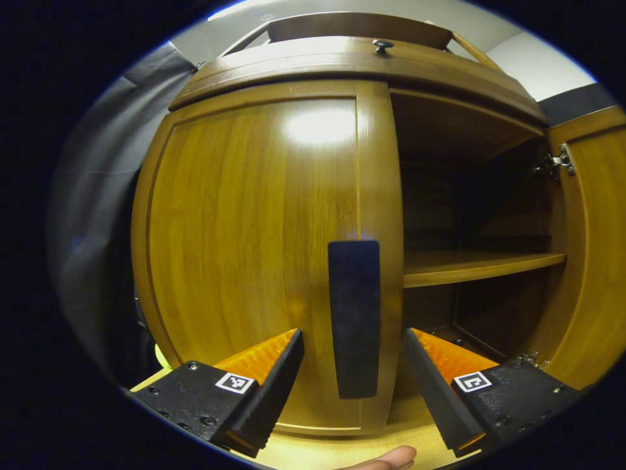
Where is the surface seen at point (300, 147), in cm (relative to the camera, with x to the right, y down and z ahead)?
(-1.2, -7.8, 15.2)

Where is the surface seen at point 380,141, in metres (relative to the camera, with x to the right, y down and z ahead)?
(0.051, -0.086, 0.145)

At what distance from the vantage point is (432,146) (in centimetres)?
28.7

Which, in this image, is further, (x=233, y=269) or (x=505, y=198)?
(x=505, y=198)

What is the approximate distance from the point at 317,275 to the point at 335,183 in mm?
76

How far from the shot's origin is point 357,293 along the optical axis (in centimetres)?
10.9

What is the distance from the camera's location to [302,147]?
15.2cm

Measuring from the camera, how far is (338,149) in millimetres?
148

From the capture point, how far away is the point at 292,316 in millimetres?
147

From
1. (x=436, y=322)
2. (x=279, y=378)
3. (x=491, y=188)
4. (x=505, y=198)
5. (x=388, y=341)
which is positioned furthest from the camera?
(x=436, y=322)

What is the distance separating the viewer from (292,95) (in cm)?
15.4

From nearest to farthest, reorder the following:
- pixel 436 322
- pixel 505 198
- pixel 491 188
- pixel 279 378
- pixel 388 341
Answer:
1. pixel 279 378
2. pixel 388 341
3. pixel 505 198
4. pixel 491 188
5. pixel 436 322

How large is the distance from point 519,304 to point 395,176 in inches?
14.05

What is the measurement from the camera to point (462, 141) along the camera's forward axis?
0.235m

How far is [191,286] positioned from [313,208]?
0.132m

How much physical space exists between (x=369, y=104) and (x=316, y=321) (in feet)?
0.688

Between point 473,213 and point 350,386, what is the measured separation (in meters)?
0.444

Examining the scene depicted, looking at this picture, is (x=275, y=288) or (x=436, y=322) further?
(x=436, y=322)

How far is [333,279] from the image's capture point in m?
0.111

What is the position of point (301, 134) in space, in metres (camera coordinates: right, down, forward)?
(-0.013, -0.092, 0.152)

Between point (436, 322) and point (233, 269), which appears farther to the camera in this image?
point (436, 322)

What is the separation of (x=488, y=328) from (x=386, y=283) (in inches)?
16.48

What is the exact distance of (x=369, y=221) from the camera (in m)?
0.143
